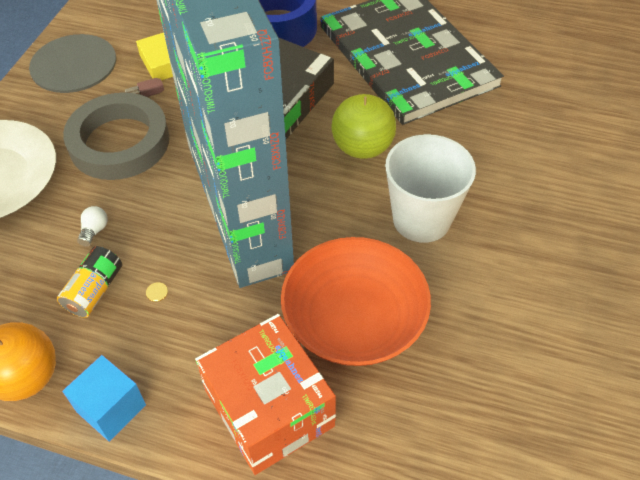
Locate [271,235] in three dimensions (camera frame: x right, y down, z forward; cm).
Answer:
(-4.4, -0.4, 66.2)

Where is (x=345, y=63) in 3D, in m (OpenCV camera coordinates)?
(0.031, -0.217, 0.904)

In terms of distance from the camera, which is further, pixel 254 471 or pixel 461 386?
pixel 461 386

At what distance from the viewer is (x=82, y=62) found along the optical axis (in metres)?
0.90

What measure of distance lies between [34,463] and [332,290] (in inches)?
42.35

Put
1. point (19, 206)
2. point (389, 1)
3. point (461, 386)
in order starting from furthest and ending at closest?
1. point (389, 1)
2. point (19, 206)
3. point (461, 386)

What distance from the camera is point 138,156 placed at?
0.78 metres

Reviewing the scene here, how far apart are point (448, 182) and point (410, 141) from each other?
6.1 cm

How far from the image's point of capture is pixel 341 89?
0.88m

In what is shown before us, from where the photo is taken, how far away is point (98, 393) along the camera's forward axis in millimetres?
601

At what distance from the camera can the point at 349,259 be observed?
709 mm

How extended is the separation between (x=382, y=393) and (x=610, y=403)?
19.7 centimetres

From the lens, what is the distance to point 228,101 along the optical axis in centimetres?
52.3

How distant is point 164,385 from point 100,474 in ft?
3.13

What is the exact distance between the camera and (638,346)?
0.67 m

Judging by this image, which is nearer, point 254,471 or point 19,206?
point 254,471

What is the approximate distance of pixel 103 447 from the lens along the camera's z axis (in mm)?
618
